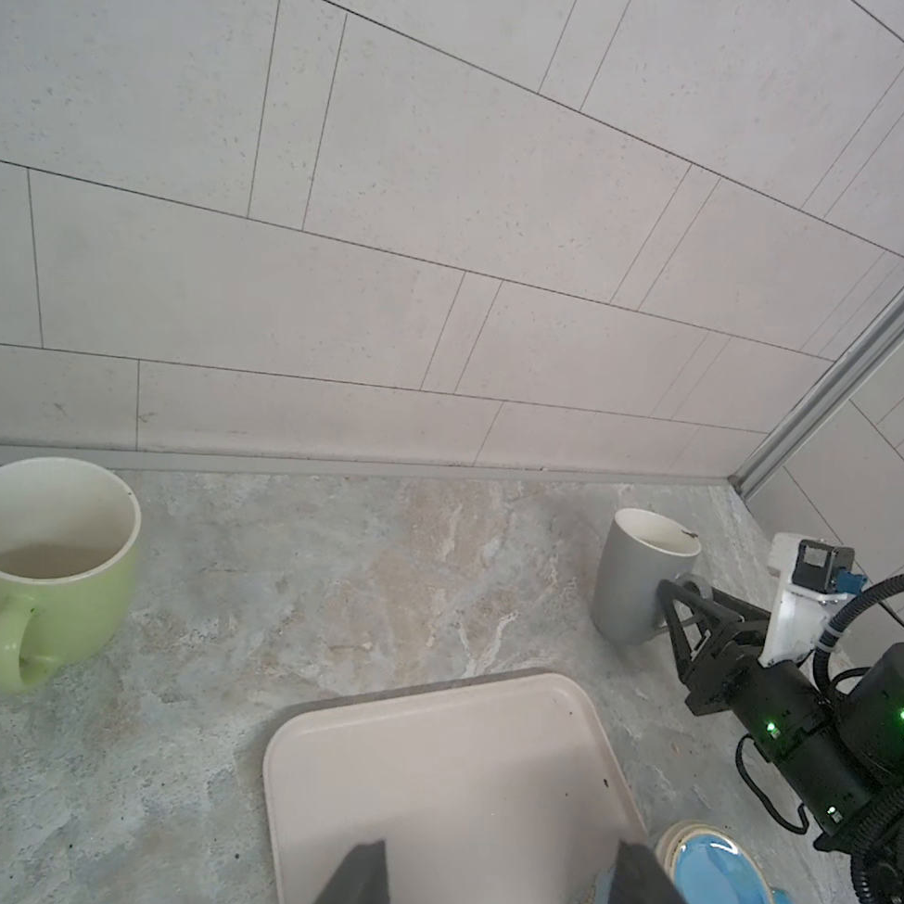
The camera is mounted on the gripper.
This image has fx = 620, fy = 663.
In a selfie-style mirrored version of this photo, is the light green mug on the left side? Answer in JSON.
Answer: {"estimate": "no"}
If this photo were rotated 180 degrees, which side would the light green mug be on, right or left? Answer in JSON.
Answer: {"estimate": "right"}
